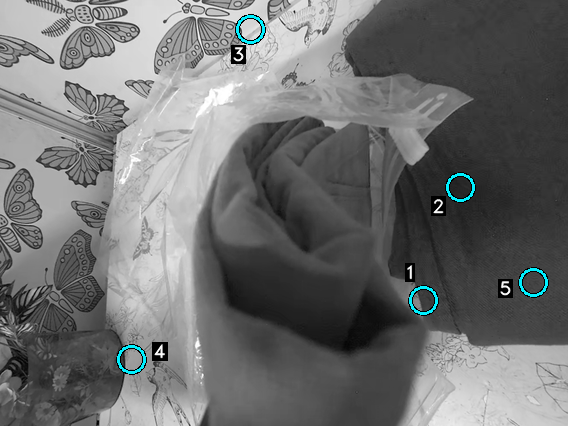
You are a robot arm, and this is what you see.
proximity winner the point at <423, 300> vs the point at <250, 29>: the point at <423, 300>
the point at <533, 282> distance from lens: 187 millimetres
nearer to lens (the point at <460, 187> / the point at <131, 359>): the point at <460, 187>
